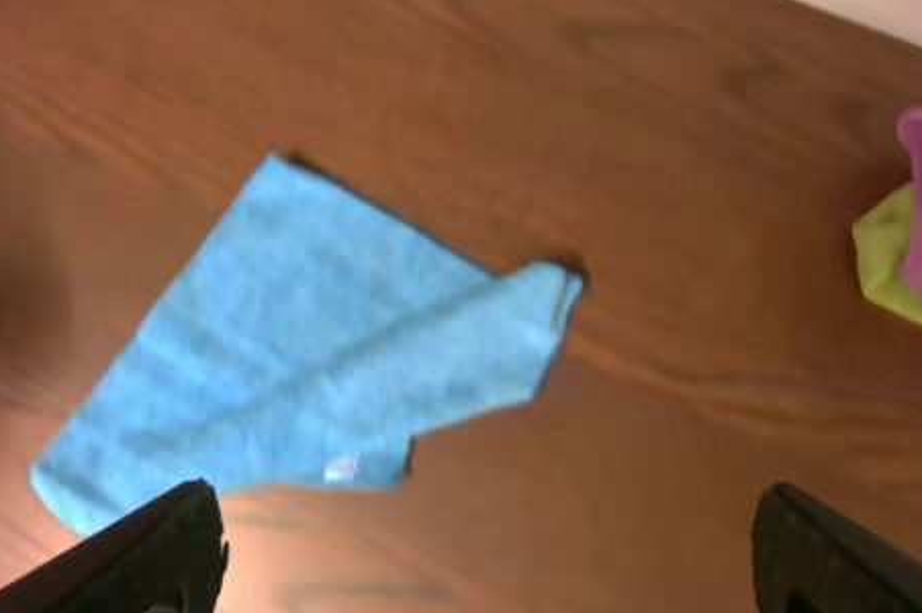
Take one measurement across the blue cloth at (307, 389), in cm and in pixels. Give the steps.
Real size ≈ 21.5 cm
Endpoints: (171, 287), (406, 464)
Size in pixels = √((406 − 171)² + (464 − 287)²) = 294 px
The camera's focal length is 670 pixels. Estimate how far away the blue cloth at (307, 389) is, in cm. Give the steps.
Depth = focal length × real size ÷ size in pixels = 670 × 21.5 ÷ 294 = 49.0 cm
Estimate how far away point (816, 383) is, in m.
0.481
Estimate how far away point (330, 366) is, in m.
0.473
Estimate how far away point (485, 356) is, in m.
0.478
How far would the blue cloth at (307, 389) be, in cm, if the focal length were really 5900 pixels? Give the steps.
Depth = focal length × real size ÷ size in pixels = 5900 × 21.5 ÷ 294 = 431.5 cm
